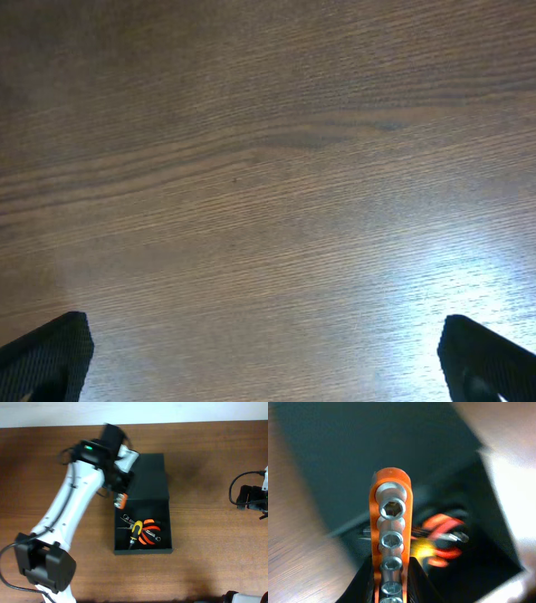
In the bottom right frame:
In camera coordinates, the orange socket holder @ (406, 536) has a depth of 78 mm.
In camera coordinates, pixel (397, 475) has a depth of 71 mm.
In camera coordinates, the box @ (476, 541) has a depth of 324 mm.
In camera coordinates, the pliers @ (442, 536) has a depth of 292 mm.
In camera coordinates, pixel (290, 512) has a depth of 244 mm.
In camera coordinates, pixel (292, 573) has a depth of 259 mm.
